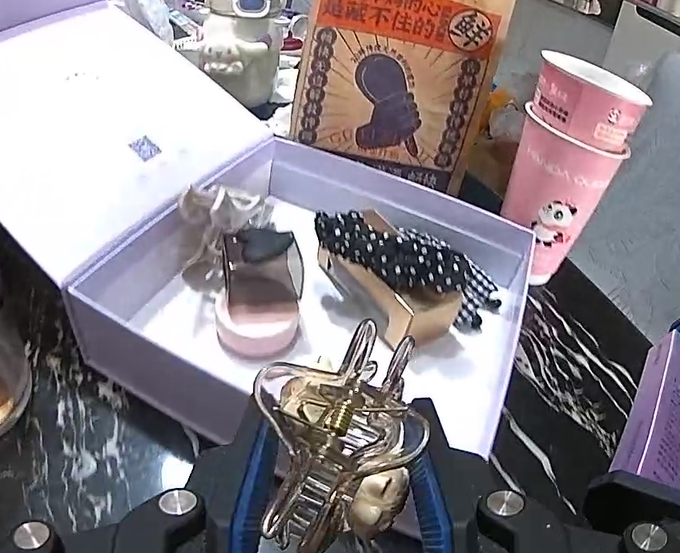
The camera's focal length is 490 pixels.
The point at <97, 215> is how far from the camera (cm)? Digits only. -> 25.8
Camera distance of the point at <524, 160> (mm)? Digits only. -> 339
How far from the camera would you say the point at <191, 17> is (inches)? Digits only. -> 27.8
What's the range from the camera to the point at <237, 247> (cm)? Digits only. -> 27.3
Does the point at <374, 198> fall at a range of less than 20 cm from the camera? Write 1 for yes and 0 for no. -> 0
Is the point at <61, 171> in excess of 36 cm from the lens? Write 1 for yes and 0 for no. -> 0
